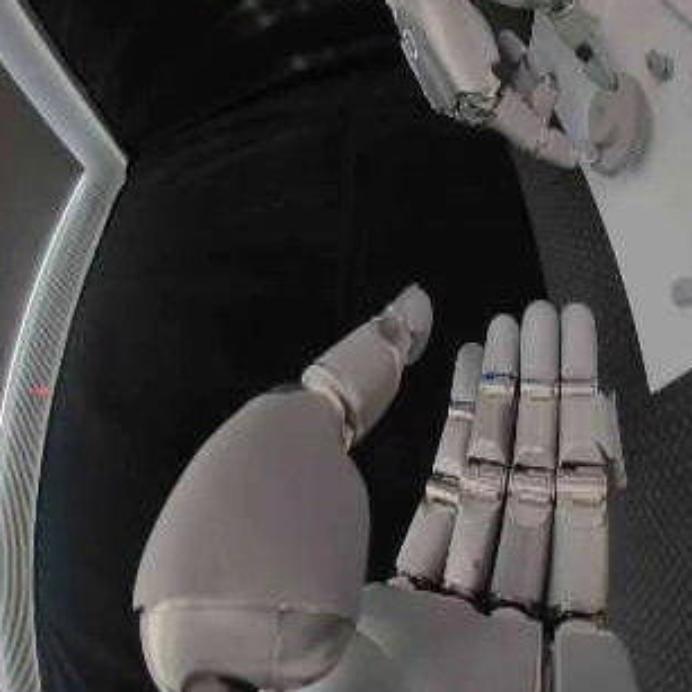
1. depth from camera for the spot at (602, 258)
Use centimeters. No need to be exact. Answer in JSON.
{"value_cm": 23}
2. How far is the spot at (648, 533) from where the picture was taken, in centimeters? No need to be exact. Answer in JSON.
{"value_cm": 15}
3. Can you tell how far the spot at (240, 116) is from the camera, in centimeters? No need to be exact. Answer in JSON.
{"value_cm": 129}
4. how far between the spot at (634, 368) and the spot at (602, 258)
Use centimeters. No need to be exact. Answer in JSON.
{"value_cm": 10}
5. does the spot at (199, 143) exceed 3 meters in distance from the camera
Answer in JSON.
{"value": false}
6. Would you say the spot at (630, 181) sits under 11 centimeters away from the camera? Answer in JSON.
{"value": false}
